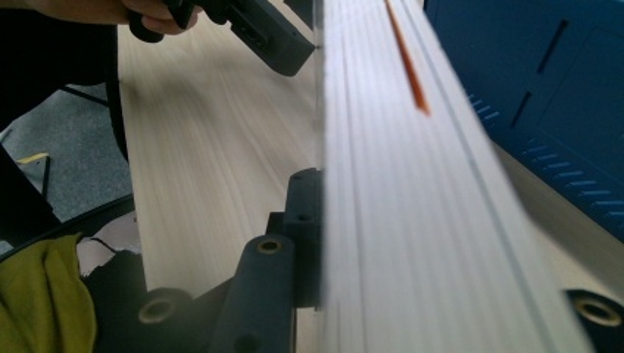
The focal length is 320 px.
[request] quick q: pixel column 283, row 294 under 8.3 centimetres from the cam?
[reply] Yes.
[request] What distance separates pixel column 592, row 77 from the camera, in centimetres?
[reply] Approximately 12.8 centimetres.
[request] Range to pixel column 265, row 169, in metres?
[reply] Approximately 0.200 metres.
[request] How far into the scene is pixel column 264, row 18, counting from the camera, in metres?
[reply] Approximately 0.147 metres.
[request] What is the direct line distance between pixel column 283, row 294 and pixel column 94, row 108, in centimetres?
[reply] Approximately 200.3 centimetres.
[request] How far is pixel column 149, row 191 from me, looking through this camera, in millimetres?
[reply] Approximately 204 millimetres.
